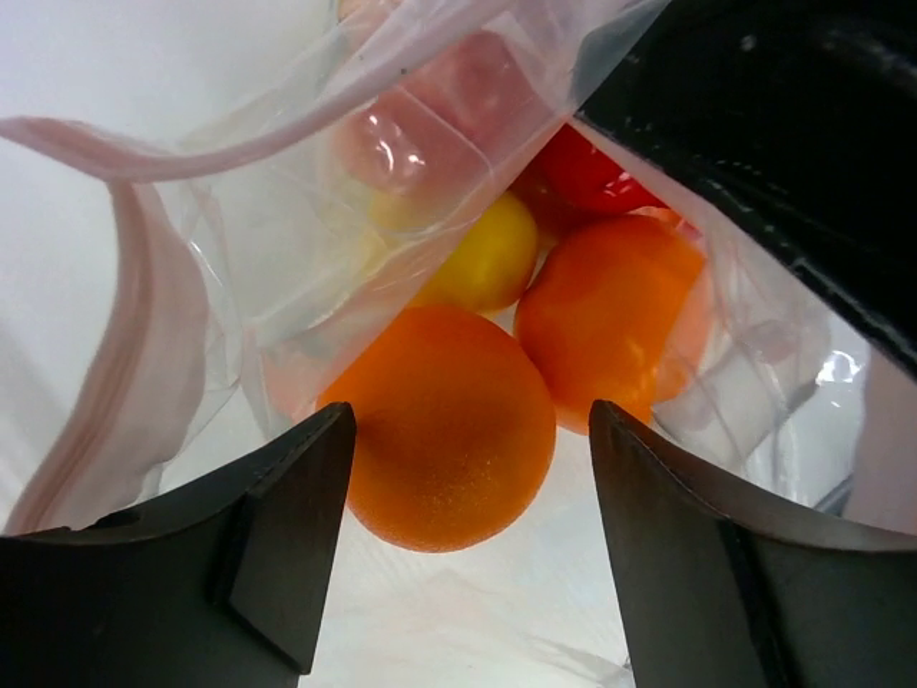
Query: Comparing the bag at <158, 287> with the lemon at <487, 258>, which one lies farther from the fingertips of the gripper?
A: the bag B: the lemon
Result: A
Query: quick one: in the image, would the orange at <444, 430> go down or up to get to the lemon at <487, 258>?
A: up B: down
Result: A
Query: If the robot picked up the orange at <444, 430>, would it need to carry it left or right to reach the bag at <158, 287>?
A: left B: right
Result: A
Query: which direction in depth does the orange at <444, 430> travel to get to the bag at <158, 287>: farther from the camera or closer to it?
A: farther B: closer
Result: A
